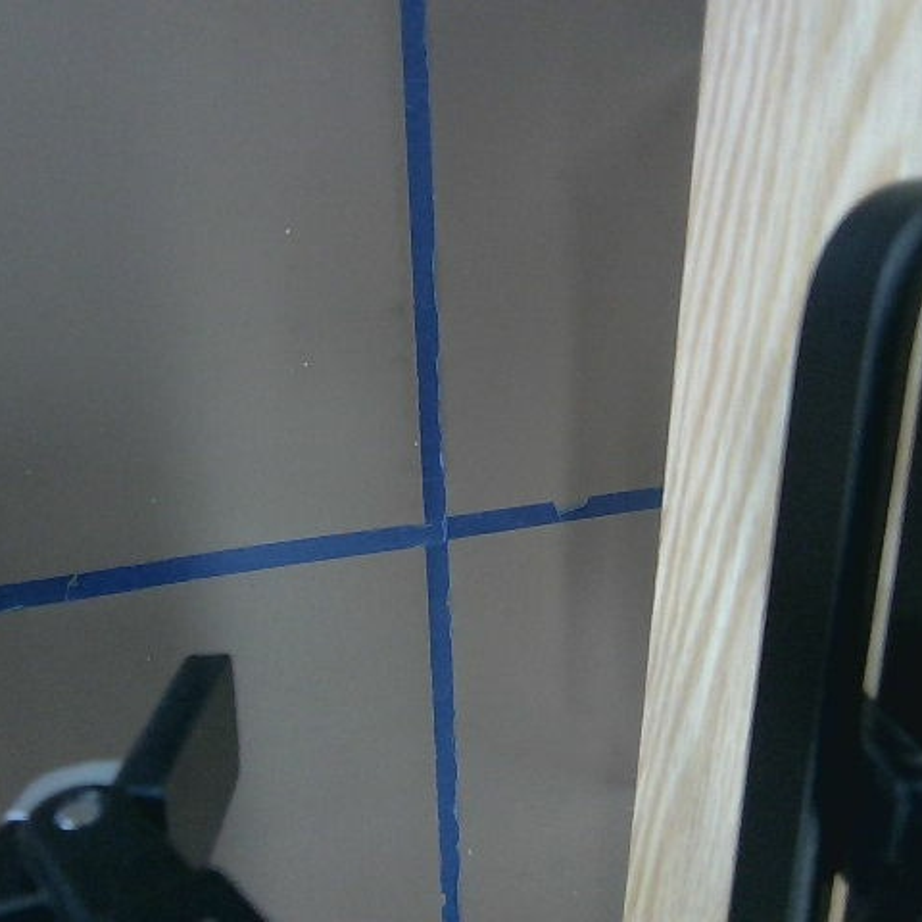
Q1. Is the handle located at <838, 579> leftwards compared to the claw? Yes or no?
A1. No.

